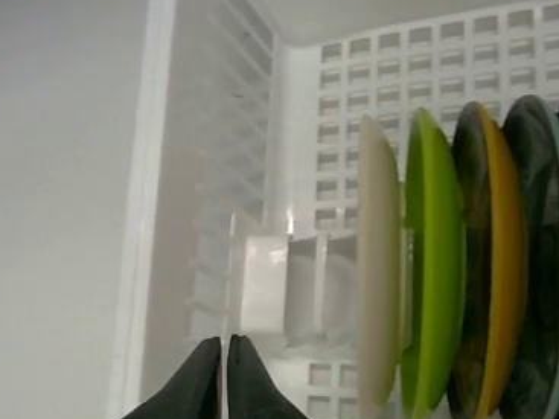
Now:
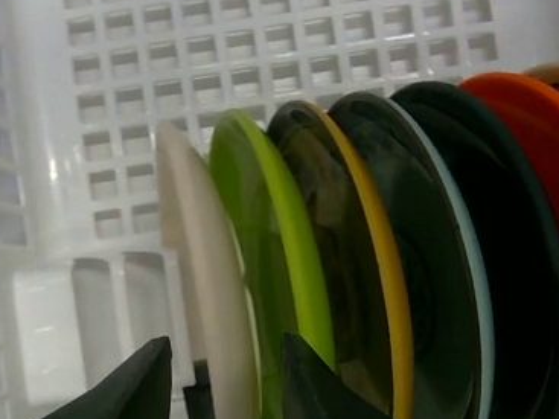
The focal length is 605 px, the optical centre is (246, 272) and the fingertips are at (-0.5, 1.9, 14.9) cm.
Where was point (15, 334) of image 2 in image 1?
[241, 280]
